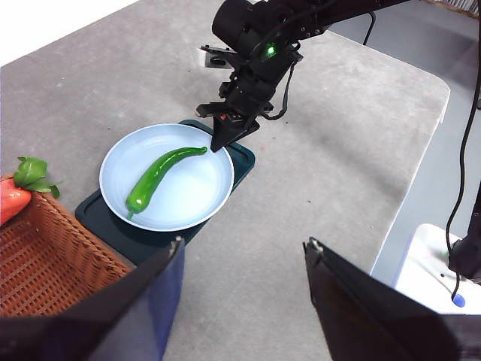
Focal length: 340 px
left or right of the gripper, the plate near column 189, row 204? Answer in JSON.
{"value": "left"}

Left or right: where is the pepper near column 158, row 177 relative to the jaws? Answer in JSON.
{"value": "left"}

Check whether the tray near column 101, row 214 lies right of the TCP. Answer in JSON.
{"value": false}

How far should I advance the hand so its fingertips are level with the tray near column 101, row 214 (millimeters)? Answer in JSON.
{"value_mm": 335}

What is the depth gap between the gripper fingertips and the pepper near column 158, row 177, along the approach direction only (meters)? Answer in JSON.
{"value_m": 0.386}

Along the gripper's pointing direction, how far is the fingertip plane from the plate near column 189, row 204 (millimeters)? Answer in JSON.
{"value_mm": 363}

